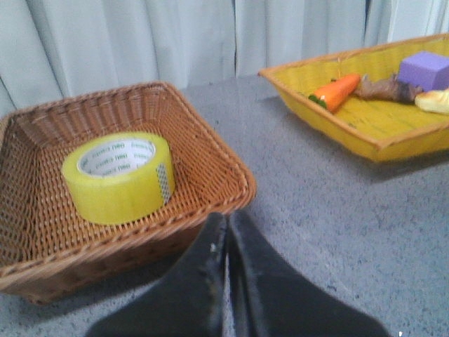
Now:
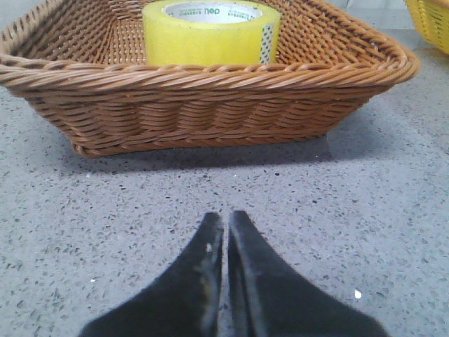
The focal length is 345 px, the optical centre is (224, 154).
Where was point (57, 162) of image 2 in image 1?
[20, 316]
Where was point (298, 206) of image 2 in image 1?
hidden
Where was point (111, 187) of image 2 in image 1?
[65, 327]
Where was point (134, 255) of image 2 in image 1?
out of view
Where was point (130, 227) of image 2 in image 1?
out of view
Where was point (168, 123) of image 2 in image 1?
[97, 268]
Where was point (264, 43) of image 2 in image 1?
[159, 176]
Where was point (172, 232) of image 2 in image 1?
out of view
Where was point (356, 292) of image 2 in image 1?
out of view
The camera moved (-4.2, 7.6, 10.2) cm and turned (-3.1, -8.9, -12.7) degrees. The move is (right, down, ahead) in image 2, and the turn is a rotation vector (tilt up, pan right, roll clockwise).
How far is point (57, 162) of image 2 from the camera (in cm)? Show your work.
Same point in image 1: (20, 316)
Lens distortion: small
Without the rotation = (20, 316) rotated by (3.1, 8.9, 12.7) degrees = (65, 244)
Parallax in y = 244 - 162 = 82 px
Pixels from centre = 244 - 154 = 90 px
Depth = (focal length · move down - pixels from centre · move ahead) / parallax = (345 · 7.6 - 90 · 10.2) / 82 = (2622 - 918) / 82 = 1704 / 82 = 20.8 cm
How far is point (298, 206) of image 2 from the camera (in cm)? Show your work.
Same point in image 1: hidden, so can't triangulate
Depth by eye ≈ 19.2 cm
